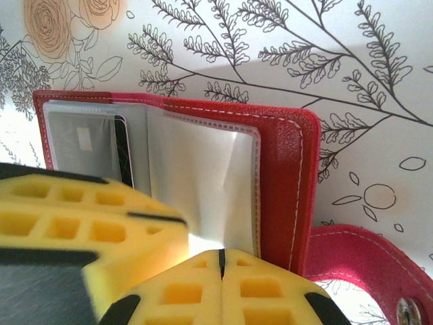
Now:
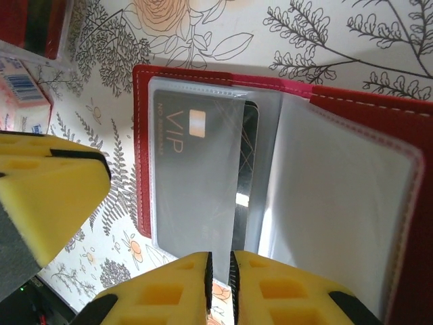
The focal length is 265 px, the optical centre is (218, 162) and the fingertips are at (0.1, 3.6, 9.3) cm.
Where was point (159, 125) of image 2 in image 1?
[57, 144]
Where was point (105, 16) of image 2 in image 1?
[8, 47]
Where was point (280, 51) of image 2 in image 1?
[143, 70]
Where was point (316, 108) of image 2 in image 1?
[173, 114]
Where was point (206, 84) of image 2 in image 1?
[87, 104]
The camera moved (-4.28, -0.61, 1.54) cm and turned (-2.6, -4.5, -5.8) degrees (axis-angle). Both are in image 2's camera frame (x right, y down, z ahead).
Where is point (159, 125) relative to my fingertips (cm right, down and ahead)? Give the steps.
Same point in image 1: (57, 144)
Lens distortion: small
Corrected for the turn = (57, 144) rotated by (2.6, 4.5, 5.8) degrees = (87, 118)
Parallax in x = 87 - 159 = -72 px
Pixels from centre = 87 - 218 = -131 px
Depth = (focal length * move right - pixels from centre * move ahead) / parallax = (265 * (-4.28) - (-131) * 1.54) / (-72) = (-1134.2 - (-201.74)) / (-72) = -932.46 / (-72) = 13.0 cm
Right of the camera = (x - centre x) * depth / focal length = (159 - 218) * 13.0 / 265 = -2.9 cm
Down from the camera = (y - centre y) * depth / focal length = (125 - 162) * 13.0 / 265 = -1.8 cm
Offset = (right, down, depth) - fingertips = (-2.9, -1.8, 13.0) - (0.1, 3.6, 9.3) = (-3.0, -5.4, 3.7) cm
Would closing now pinch that exact spot? no
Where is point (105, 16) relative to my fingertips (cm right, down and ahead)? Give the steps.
Same point in image 1: (8, 47)
Lens distortion: small
Corrected for the turn = (8, 47) rotated by (2.6, 4.5, 5.8) degrees = (48, 20)
Parallax in x = 48 - 105 = -57 px
Pixels from centre = 48 - 218 = -170 px
Depth = (focal length * move right - pixels from centre * move ahead) / parallax = (265 * (-4.28) - (-170) * 1.54) / (-57) = (-1134.2 - (-261.8)) / (-57) = -872.4 / (-57) = 15.3 cm
Right of the camera ~ -6.6 cm
Down from the camera ~ -8.6 cm
Offset = (right, down, depth) - fingertips = (-6.6, -8.6, 15.3) - (0.1, 3.6, 9.3) = (-6.7, -12.2, 6.0) cm
Would closing now pinch that exact spot? no
